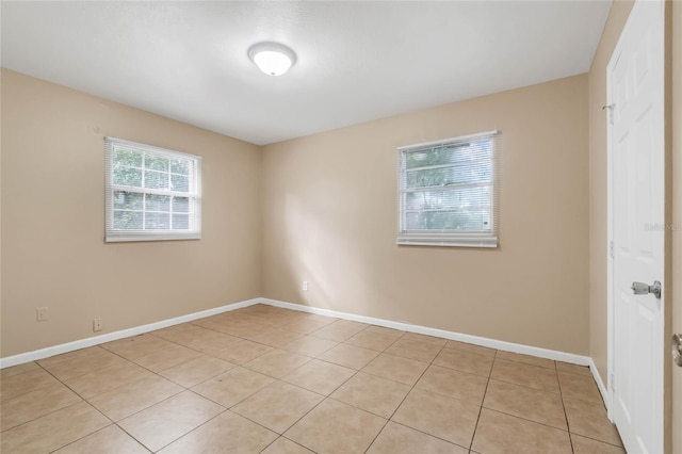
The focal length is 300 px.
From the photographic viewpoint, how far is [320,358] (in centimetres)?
284

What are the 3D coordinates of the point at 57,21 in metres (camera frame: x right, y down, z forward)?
(-1.93, -1.39, 2.03)

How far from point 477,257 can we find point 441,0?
229cm

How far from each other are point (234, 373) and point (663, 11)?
3234 mm

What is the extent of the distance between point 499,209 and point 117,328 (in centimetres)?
428

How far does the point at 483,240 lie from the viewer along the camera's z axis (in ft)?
10.1

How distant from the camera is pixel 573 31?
2117 millimetres

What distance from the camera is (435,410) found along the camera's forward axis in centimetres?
200

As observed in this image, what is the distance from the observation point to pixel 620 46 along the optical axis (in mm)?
1616

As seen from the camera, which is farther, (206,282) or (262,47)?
(206,282)

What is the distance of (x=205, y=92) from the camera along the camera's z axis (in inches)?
121

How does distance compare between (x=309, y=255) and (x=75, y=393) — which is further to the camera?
(x=309, y=255)

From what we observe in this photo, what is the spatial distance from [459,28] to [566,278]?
7.54 feet

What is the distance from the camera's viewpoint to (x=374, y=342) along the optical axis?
3.24m

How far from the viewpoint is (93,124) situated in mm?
3125

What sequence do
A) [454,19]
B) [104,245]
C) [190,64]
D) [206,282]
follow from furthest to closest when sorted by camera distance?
1. [206,282]
2. [104,245]
3. [190,64]
4. [454,19]

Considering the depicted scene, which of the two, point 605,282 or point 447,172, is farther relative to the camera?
point 447,172

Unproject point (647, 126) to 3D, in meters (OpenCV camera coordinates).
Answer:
(1.31, -0.43, 1.28)

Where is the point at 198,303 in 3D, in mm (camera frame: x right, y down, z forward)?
(-1953, 1046, 4105)

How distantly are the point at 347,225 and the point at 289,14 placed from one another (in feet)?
8.35

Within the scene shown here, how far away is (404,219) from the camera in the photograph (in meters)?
3.65

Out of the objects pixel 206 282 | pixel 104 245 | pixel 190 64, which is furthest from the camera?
pixel 206 282

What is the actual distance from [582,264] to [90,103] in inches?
198
